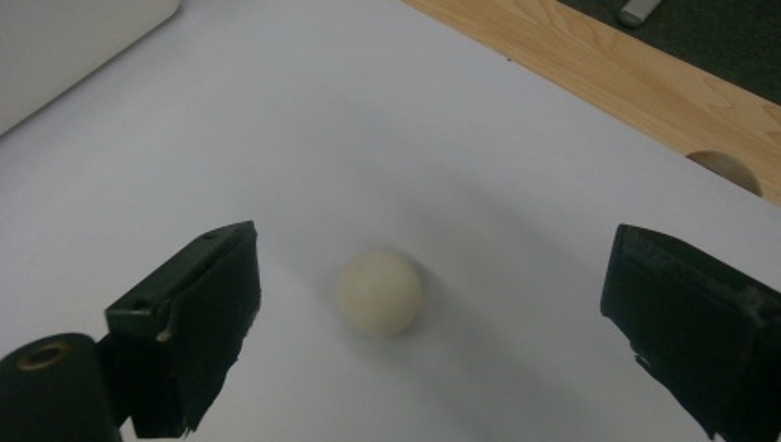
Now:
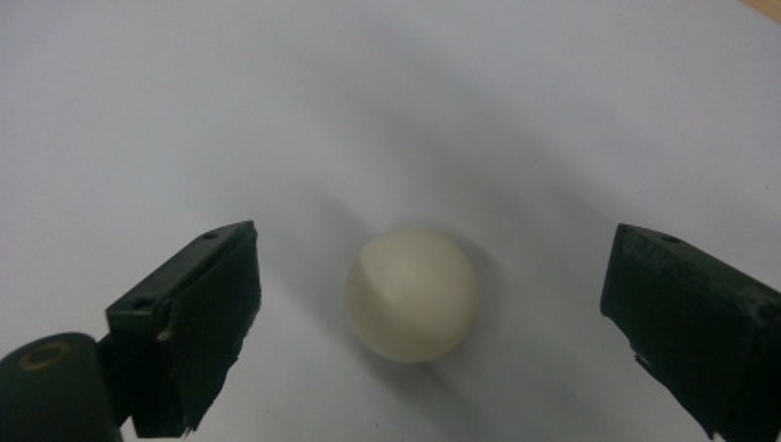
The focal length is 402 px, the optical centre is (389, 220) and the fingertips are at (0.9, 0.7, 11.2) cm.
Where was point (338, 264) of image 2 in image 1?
[326, 276]
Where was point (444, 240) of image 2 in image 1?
[403, 261]
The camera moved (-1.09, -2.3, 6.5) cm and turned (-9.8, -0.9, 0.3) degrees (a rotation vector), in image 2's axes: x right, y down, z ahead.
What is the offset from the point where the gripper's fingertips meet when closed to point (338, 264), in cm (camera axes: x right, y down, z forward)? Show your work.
In image 1: (326, 276)
Lens distortion: small
Corrected for the turn = (326, 276) rotated by (9.8, 0.9, -0.3) degrees = (333, 207)
Disparity in y = 207 - 264 = -57 px
Pixels from centre = 207 - 220 = -13 px
Depth = (focal length * move down - pixels from centre * move ahead) / disparity = (402 * (-2.3) - (-13) * 6.5) / (-57) = (-924.6 - (-84.5)) / (-57) = -840.1 / (-57) = 14.7 cm
Right of the camera = (x - centre x) * depth / focal length = (338 - 389) * 14.7 / 402 = -1.9 cm
Down from the camera = (y - centre y) * depth / focal length = (264 - 220) * 14.7 / 402 = 1.6 cm
Offset = (right, down, depth) - fingertips = (-1.9, 1.6, 14.7) - (0.9, 0.7, 11.2) = (-2.8, 0.9, 3.5) cm
If I closed now, would that point be between the fingertips? no
